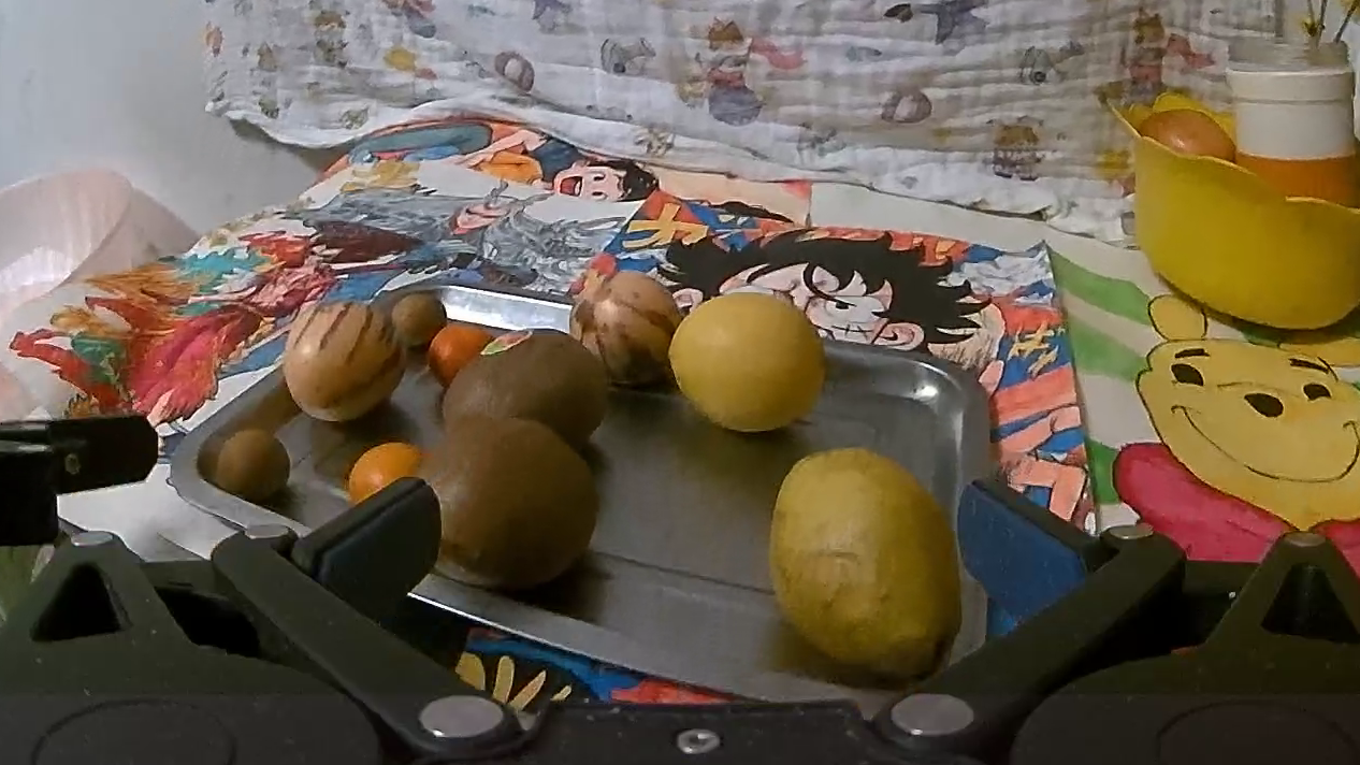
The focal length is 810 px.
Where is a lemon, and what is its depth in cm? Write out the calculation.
Pixel: (746, 358)
Edge pixels: (670, 362), (824, 362)
Size in pixels = 824 − 670 = 154 px
True size ≈ 6.2 cm
Depth = focal length × true size ÷ size in pixels = 810 × 6.2 ÷ 154 = 32.6 cm
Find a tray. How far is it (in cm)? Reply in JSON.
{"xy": [668, 595], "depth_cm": 24.7}
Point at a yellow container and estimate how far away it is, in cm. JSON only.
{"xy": [1259, 256], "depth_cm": 36.6}
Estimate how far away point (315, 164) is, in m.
0.78
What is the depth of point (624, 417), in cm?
33.7
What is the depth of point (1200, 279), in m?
0.41
